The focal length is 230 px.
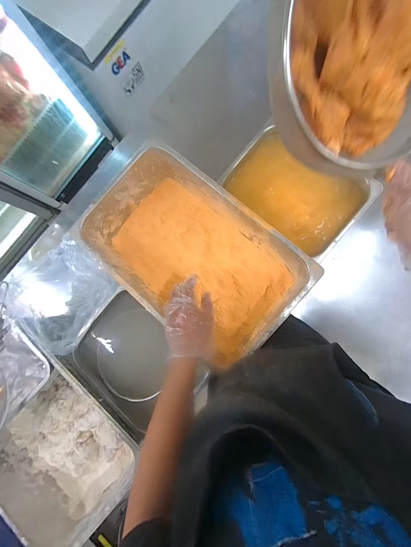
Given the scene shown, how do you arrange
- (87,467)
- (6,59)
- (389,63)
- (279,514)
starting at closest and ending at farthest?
(279,514) < (389,63) < (87,467) < (6,59)

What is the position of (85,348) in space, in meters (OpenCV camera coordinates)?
(-0.308, 0.194, 0.592)

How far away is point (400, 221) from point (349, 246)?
0.343 m

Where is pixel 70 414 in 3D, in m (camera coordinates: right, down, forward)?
(-0.360, 0.375, 0.613)

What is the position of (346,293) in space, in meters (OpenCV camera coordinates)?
(0.385, 0.054, 0.629)

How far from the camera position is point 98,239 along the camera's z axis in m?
0.632

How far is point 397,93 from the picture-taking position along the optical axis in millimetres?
234

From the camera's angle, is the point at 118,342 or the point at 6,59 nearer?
the point at 118,342

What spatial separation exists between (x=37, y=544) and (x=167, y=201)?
2.915ft

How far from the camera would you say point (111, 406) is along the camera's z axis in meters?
0.563

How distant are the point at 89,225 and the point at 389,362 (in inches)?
33.99

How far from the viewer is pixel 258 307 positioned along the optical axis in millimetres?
617

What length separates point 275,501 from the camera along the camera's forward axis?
19.5 centimetres

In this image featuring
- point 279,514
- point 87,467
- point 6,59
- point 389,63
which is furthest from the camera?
point 6,59

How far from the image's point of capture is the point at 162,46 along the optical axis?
0.997 m

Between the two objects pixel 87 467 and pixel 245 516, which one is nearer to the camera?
pixel 245 516

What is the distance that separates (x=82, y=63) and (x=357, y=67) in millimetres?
1104

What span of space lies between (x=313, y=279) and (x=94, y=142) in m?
1.360

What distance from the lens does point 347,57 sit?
0.751 ft

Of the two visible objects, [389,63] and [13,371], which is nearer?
[389,63]

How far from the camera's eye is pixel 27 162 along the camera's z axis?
1.106 metres

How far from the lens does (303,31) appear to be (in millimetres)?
224

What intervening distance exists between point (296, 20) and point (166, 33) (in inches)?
43.21
